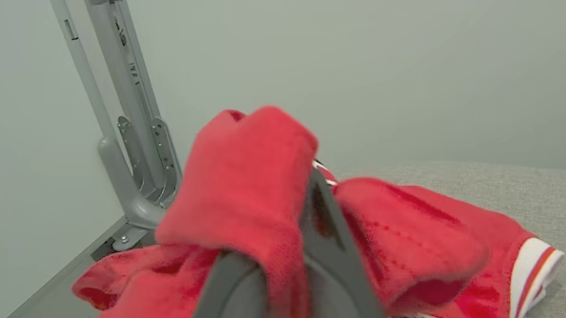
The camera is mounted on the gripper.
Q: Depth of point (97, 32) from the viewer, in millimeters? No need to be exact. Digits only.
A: 827
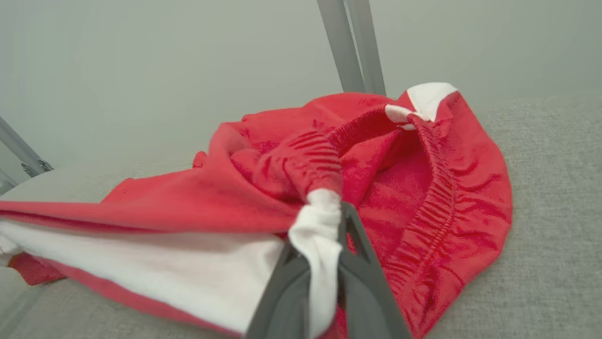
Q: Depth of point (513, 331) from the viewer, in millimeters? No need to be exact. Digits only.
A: 121
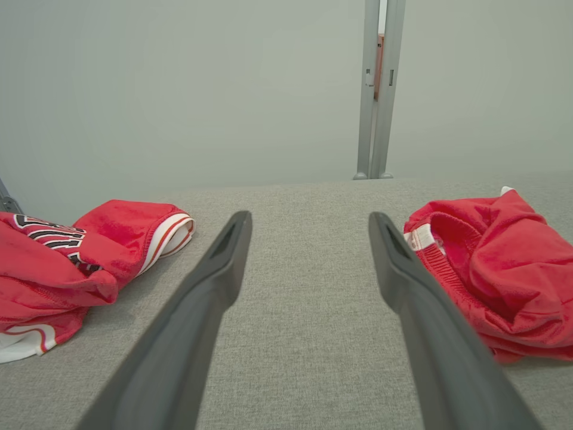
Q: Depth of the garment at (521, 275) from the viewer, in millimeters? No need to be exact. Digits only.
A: 191
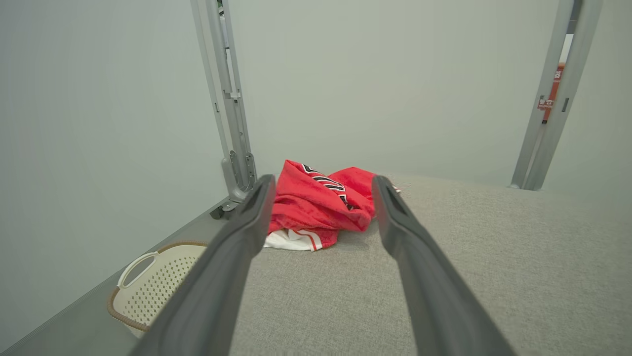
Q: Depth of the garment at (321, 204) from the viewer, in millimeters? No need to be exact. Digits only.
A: 324
